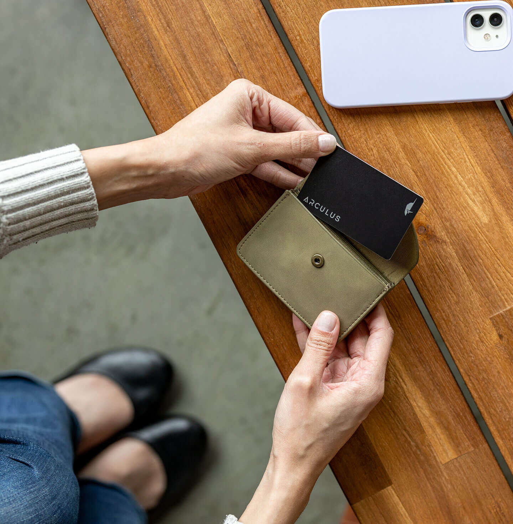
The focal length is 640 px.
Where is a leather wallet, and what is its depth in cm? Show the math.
Pixel: (322, 264)
Edge pixels: (243, 239), (392, 287)
Size in the image = sqrt((392 - 243)**2 + (287 - 239)**2) = 157 px
Real size ~ 12.3 cm
Depth = focal length * real size / size in the image = 640 * 12.3 / 157 = 50.1 cm
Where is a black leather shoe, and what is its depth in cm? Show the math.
Pixel: (132, 376)
Edge pixels: (88, 358), (167, 391)
Size in the image = sqrt((167 - 88)**2 + (391 - 358)**2) = 86 px
Real size ~ 11.0 cm
Depth = focal length * real size / size in the image = 640 * 11.0 / 86 = 81.9 cm
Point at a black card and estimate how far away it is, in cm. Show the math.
Pixel: (359, 201)
Edge pixels: (311, 171), (407, 229)
Size in the image = sqrt((407 - 311)**2 + (229 - 171)**2) = 112 px
Real size ~ 8.5 cm
Depth = focal length * real size / size in the image = 640 * 8.5 / 112 = 48.6 cm
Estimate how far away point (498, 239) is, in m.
0.530
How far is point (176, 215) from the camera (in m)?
0.840
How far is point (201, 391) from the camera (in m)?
0.839
